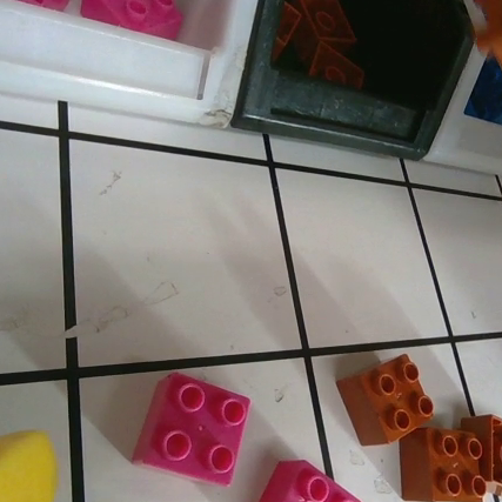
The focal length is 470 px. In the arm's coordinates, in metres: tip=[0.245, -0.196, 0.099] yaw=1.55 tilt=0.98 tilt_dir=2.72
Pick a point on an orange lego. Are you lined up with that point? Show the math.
Orange lego: pixel (386, 400)
Where the gripper would land if lowered straight down: (172, 466)
Gap right in the picture ≈ 0.092 m
Gap up in the picture ≈ 0.029 m
Picture right, in the arm's axes = (cos(yaw), sin(yaw)) = (cos(1.55), sin(1.55)) = (0.021, 1.000)
Picture up, in the arm's axes = (-sin(yaw), cos(yaw)) = (-1.000, 0.021)
Move = gap right × picture right + gap up × picture up = 0.092 × (0.021, 1.000) + 0.029 × (-1.000, 0.021) = (-0.027, 0.093) m
Goal = tip + move = (0.245, -0.196) + (-0.027, 0.093) = (0.218, -0.103) m
Length of the move = √((-0.027)² + 0.093²) = 0.097 m
Lined up (within 0.02 m)? 0.097 ≥ 0.02, so no
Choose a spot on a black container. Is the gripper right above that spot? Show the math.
Black container: pixel (412, 49)
Where the gripper would land if lowered straight down: (172, 466)
Gap right in the picture ≈ 0.105 m
Gap up in the picture ≈ 0.217 m
Picture right, in the arm's axes = (cos(yaw), sin(yaw)) = (cos(1.55), sin(1.55)) = (0.021, 1.000)
Picture up, in the arm's axes = (-sin(yaw), cos(yaw)) = (-1.000, 0.021)
Move = gap right × picture right + gap up × picture up = 0.105 × (0.021, 1.000) + 0.217 × (-1.000, 0.021) = (-0.215, 0.110) m
Goal = tip + move = (0.245, -0.196) + (-0.215, 0.110) = (0.030, -0.086) m
Length of the move = √((-0.215)² + 0.110²) = 0.242 m
Lined up (within 0.02 m)? 0.242 ≥ 0.02, so no
